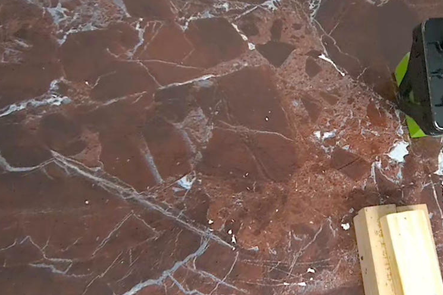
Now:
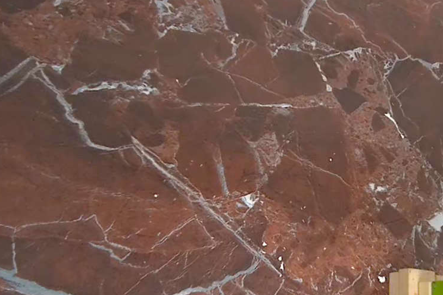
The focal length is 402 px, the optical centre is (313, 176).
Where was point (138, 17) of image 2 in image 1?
[34, 31]
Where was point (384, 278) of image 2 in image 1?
[348, 224]
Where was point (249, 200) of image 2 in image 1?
[185, 182]
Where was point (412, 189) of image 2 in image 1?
[363, 126]
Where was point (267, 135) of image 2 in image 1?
[193, 112]
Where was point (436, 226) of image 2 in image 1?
[398, 157]
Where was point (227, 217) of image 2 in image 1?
[165, 205]
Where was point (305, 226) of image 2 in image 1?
[251, 193]
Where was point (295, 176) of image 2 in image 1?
[231, 146]
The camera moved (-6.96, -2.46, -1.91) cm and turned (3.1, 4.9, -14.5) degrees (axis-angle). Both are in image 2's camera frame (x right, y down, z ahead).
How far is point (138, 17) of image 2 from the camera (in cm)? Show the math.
Same point in image 1: (34, 31)
Lens distortion: small, but non-square pixels can throw off triangulation
Estimated depth ≈ 30.8 cm
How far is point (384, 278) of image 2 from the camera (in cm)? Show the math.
Same point in image 1: (348, 224)
Lens distortion: small, but non-square pixels can throw off triangulation
Estimated depth ≈ 33.0 cm
